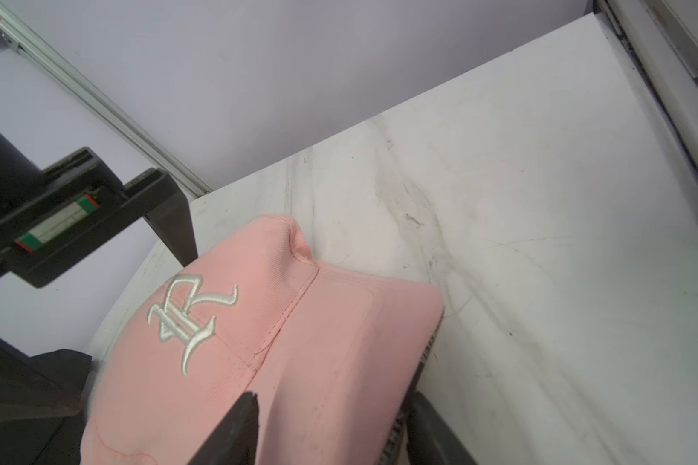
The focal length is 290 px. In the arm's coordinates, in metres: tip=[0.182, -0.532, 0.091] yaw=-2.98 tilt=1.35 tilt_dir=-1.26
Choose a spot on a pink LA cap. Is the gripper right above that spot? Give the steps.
Pink LA cap: pixel (296, 330)
Spot straight below the gripper: (420, 459)
Gap right in the picture ≈ -0.043 m
Gap up in the picture ≈ 0.057 m
Picture right, in the arm's axes = (cos(yaw), sin(yaw)) = (cos(-2.98), sin(-2.98)) = (-0.987, -0.161)
Picture up, in the arm's axes = (-sin(yaw), cos(yaw)) = (0.161, -0.987)
Move = gap right × picture right + gap up × picture up = -0.043 × (-0.987, -0.161) + 0.057 × (0.161, -0.987) = (0.052, -0.049) m
Goal = tip + move = (0.182, -0.532) + (0.052, -0.049) = (0.234, -0.581) m
Distance to move = √(0.052² + (-0.049)²) = 0.071 m
Lined up (within 0.02 m)? 0.071 ≥ 0.02, so no
